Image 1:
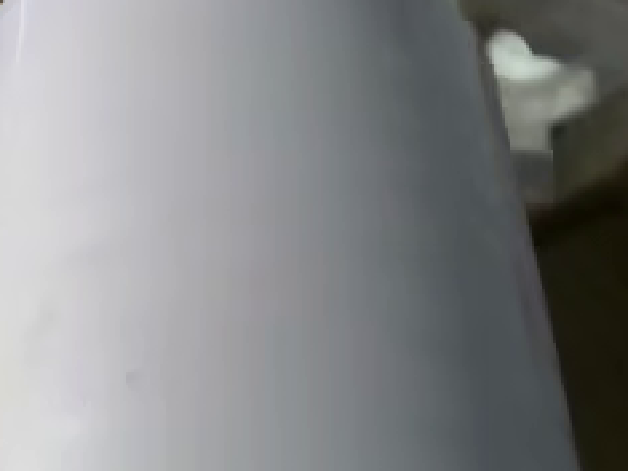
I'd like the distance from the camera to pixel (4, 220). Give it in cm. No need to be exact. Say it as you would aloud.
seven centimetres
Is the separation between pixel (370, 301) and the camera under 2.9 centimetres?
no
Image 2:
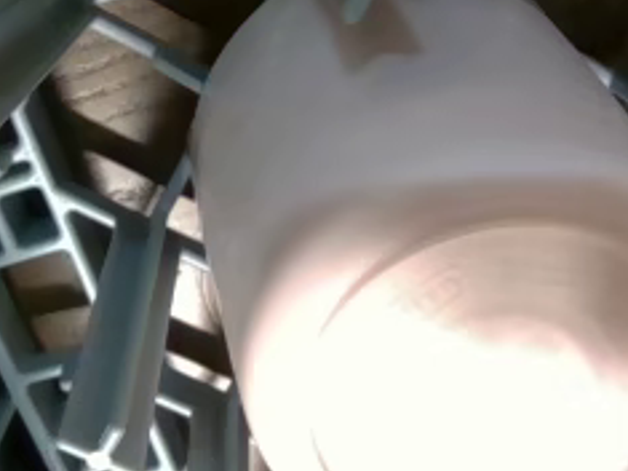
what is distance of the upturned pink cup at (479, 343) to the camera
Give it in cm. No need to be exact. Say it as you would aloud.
nine centimetres
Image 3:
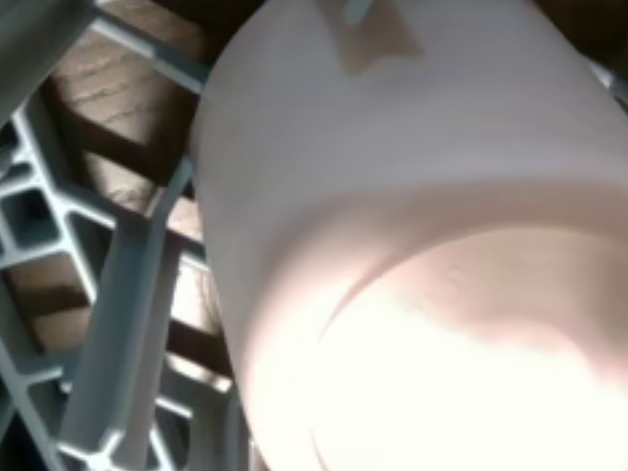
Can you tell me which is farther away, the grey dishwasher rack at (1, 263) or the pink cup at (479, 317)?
the grey dishwasher rack
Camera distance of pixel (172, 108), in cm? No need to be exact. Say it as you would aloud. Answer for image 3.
twenty centimetres
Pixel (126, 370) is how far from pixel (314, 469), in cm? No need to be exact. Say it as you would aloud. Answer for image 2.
five centimetres
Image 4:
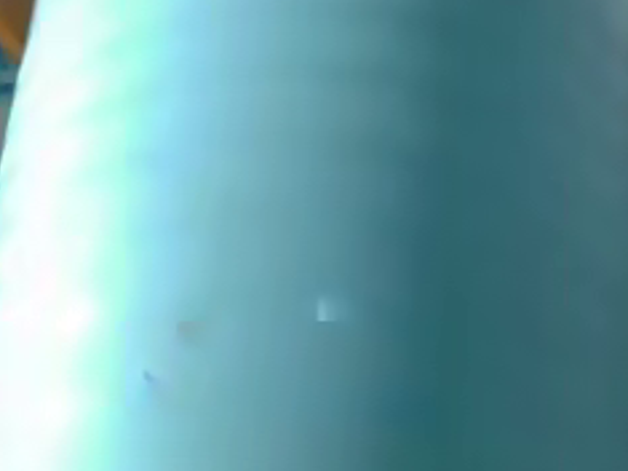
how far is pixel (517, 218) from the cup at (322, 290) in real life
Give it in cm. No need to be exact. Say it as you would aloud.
two centimetres
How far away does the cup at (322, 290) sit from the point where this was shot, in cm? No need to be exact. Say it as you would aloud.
seven centimetres
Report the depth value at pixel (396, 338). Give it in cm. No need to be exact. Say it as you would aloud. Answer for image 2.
nine centimetres
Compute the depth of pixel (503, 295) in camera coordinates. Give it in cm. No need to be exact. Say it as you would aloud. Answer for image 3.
ten centimetres
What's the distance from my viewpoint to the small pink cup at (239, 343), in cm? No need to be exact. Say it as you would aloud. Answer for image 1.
six centimetres
